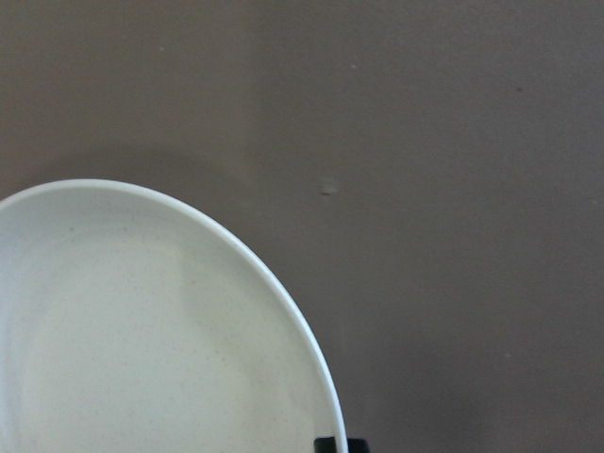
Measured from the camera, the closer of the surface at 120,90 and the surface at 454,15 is the surface at 454,15.
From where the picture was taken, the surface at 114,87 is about 18 centimeters away.
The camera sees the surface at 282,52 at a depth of 16 centimeters.
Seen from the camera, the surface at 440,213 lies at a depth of 16 centimeters.
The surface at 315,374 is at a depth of 17 centimeters.
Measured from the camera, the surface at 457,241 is 16 centimeters away.
